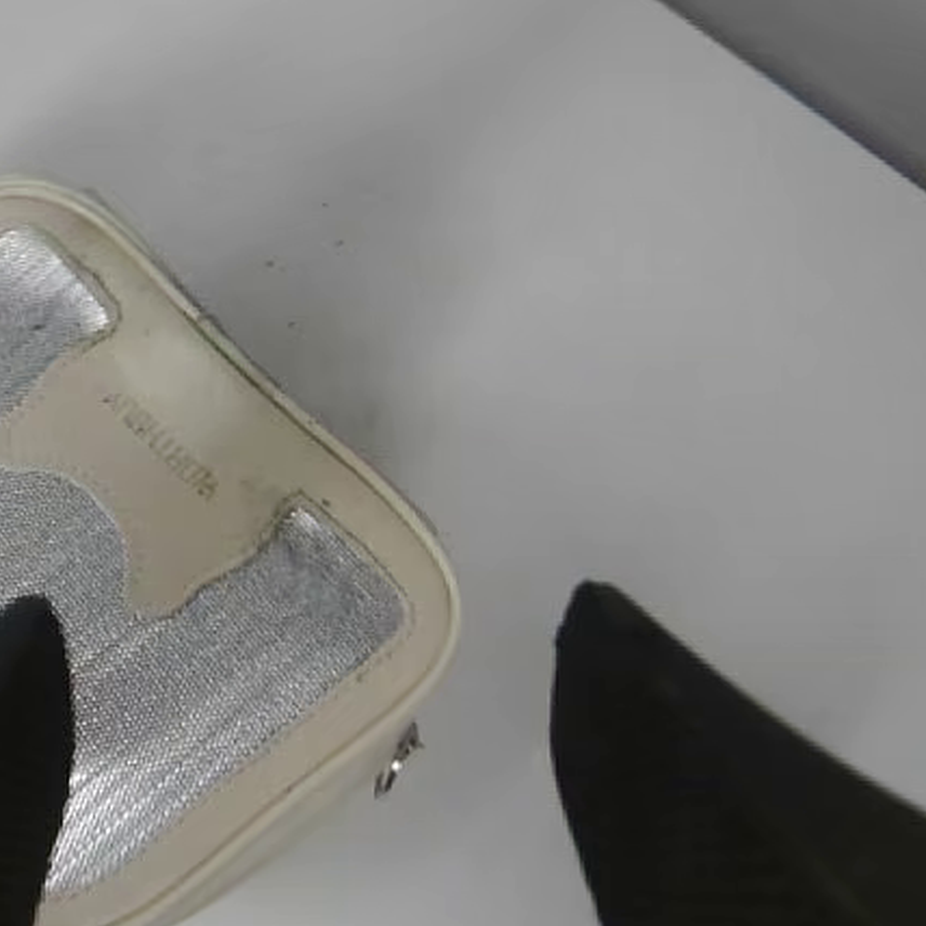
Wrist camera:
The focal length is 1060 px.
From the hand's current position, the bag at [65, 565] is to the left.
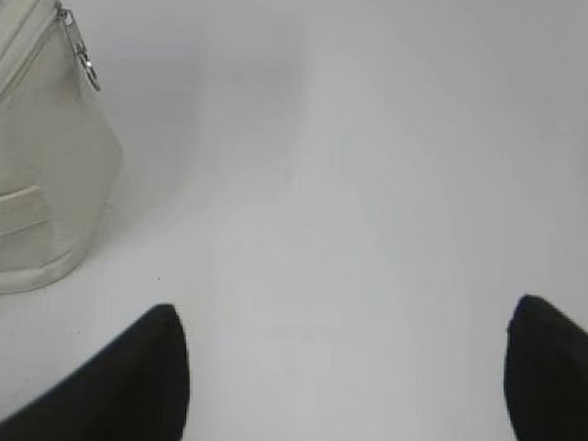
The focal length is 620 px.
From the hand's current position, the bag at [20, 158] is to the left.
